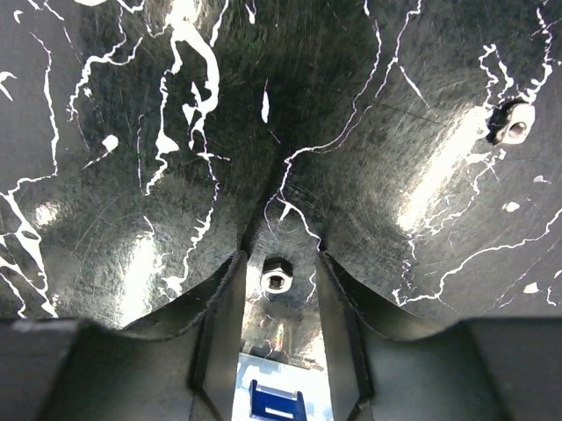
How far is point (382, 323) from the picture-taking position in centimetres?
7.4

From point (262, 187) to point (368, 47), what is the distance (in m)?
0.060

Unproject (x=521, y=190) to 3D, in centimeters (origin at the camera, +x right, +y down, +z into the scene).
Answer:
(9.0, -0.9, 12.9)

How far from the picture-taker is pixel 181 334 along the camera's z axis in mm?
62

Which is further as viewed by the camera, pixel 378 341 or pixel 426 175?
pixel 426 175

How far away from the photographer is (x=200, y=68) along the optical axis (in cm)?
11.1

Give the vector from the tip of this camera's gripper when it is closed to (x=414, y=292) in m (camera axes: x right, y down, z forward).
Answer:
(0.062, 0.017, 0.010)

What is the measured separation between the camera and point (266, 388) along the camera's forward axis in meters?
0.163

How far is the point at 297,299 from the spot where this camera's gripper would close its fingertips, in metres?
0.028

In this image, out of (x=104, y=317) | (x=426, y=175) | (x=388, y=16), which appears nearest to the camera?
(x=388, y=16)

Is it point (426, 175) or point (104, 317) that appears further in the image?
point (104, 317)

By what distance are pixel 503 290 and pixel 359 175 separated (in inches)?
3.63

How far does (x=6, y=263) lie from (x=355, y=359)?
0.173 meters

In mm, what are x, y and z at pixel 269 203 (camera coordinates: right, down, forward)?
(-6, -4, 137)

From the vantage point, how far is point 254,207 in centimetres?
13.9

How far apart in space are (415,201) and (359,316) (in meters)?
0.070

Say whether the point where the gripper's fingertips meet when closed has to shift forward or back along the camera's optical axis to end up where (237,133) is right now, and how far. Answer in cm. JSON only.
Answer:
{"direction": "back", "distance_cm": 2.7}

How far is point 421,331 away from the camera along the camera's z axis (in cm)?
4.0

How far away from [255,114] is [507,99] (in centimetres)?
8.4

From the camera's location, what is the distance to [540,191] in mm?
129

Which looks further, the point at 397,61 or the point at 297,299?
the point at 297,299

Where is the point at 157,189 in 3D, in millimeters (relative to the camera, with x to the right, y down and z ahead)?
(-50, -10, 136)

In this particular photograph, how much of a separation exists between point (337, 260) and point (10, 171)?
138mm

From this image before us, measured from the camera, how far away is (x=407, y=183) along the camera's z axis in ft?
0.426

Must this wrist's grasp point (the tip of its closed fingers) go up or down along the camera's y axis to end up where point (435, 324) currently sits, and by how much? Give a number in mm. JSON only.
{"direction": "down", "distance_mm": 35}

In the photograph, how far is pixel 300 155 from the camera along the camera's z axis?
0.126 meters

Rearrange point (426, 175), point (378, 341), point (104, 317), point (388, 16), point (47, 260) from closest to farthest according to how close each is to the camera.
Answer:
point (378, 341) → point (388, 16) → point (426, 175) → point (47, 260) → point (104, 317)
